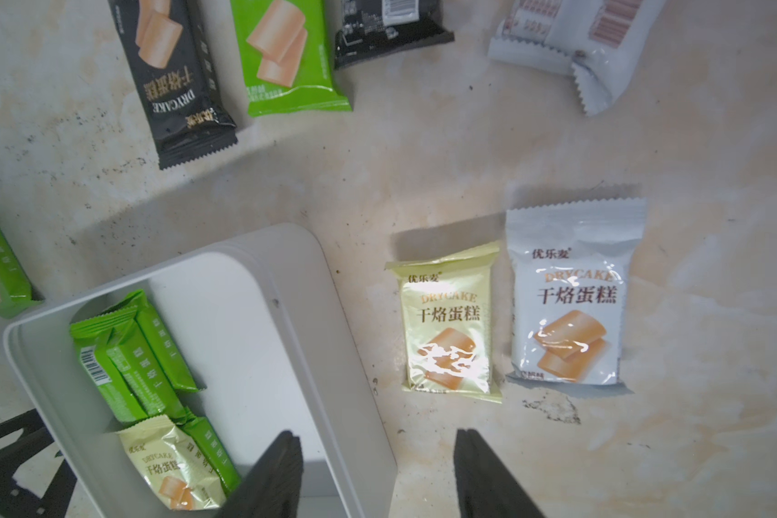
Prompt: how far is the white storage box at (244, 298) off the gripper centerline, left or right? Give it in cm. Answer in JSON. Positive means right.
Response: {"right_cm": -8.8}

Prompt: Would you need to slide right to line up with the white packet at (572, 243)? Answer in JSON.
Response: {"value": true}

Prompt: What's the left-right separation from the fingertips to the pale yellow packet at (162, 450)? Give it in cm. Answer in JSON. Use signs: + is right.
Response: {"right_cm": -14.6}

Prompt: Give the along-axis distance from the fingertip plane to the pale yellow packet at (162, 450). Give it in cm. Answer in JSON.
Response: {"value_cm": 6.5}

